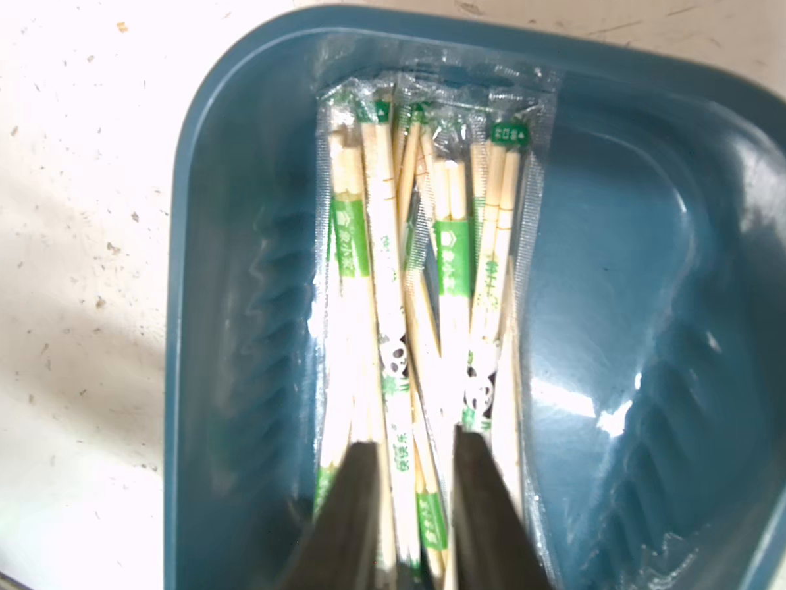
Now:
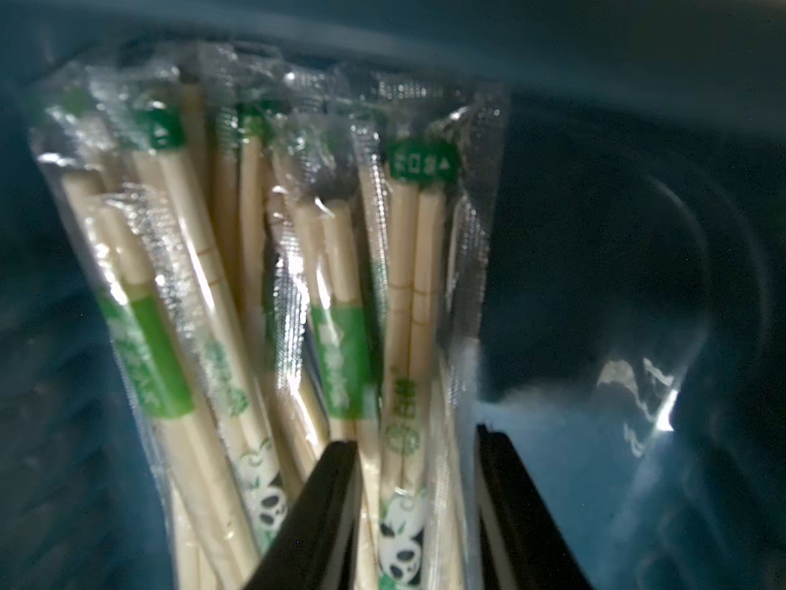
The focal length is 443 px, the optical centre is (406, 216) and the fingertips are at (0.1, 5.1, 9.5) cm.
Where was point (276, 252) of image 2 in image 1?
[419, 186]
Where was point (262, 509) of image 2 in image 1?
[392, 359]
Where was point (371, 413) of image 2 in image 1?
[466, 291]
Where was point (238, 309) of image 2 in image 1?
[397, 219]
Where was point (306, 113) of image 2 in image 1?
[446, 110]
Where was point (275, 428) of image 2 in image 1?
[405, 302]
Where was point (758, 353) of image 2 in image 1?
[707, 261]
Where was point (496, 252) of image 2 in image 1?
[546, 196]
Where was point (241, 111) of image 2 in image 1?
[412, 108]
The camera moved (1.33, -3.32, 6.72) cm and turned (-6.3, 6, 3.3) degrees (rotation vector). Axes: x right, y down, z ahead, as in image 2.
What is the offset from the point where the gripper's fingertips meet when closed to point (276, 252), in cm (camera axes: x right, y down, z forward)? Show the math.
Match in image 1: (419, 186)
Lens distortion: small
Corrected for the turn = (419, 186) rotated by (6.3, -6, -3.3) degrees = (369, 137)
Shift in y = 137 - 252 = -115 px
Pixels from centre = 137 - 216 = -79 px
Depth = (focal length * move down - pixels from centre * move ahead) / shift = (443 * (-3.32) - (-79) * 6.72) / (-115) = (-1470.76 - (-530.88)) / (-115) = -939.88 / (-115) = 8.2 cm
Right of the camera = (x - centre x) * depth / focal length = (276 - 406) * 8.2 / 443 = -2.4 cm
Down from the camera = (y - centre y) * depth / focal length = (252 - 216) * 8.2 / 443 = 0.7 cm
From the fingertips = (right, down, depth) - fingertips = (-2.4, 0.7, 8.2) - (0.1, 5.1, 9.5) = (-2.5, -4.4, -1.3) cm
Between the fingers? no
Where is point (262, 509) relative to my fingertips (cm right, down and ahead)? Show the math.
Match in image 1: (392, 359)
Lens distortion: small
Corrected for the turn = (392, 359) rotated by (6.3, -6, -3.3) degrees = (353, 310)
Shift in y = 310 - 509 = -199 px
Pixels from centre = 310 - 216 = 94 px
Depth = (focal length * move down - pixels from centre * move ahead) / shift = (443 * (-3.32) - 94 * 6.72) / (-199) = (-1470.76 - 631.68) / (-199) = -2102.44 / (-199) = 10.6 cm
Right of the camera ≈ -3.5 cm
Down from the camera ≈ 6.6 cm
From the fingertips = (right, down, depth) - fingertips = (-3.5, 6.6, 10.6) - (0.1, 5.1, 9.5) = (-3.6, 1.5, 1.1) cm
Between the fingers? no
